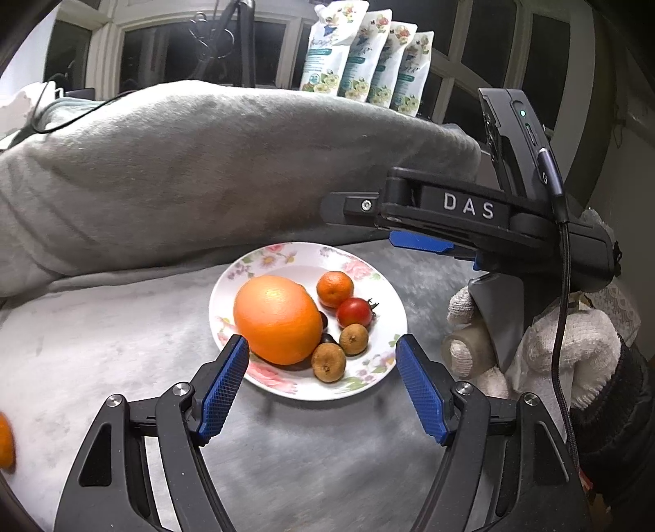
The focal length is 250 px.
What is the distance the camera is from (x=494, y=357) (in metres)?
0.11

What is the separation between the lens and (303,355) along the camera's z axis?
17.8cm

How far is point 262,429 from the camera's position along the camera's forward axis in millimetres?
156

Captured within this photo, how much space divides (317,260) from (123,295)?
0.23 metres

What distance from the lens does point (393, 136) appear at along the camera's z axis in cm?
27.2

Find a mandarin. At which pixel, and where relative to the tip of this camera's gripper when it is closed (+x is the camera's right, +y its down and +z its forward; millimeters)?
[335,288], offset (12, -19, 107)

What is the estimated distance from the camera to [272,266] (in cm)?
26.4

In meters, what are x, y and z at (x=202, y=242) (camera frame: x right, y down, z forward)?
(-0.131, -0.032, 0.250)

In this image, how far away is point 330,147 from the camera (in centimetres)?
24.7

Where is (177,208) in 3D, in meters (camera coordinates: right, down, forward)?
(-0.141, -0.062, 0.208)

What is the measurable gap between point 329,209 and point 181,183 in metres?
0.15

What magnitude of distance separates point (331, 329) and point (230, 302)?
0.10m

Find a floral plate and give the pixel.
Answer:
(246, 274)

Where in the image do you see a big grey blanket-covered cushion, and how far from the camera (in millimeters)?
[205, 163], 194 millimeters

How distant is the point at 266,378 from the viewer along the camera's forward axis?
165 mm

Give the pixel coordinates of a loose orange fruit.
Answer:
(5, 440)

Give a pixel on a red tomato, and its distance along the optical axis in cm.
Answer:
[354, 312], 22.4 cm

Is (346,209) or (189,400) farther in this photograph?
(346,209)

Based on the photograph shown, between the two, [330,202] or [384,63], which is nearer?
[330,202]

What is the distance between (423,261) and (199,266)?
30.8 cm

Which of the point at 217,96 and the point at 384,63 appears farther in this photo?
the point at 384,63

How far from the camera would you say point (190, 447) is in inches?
1.92
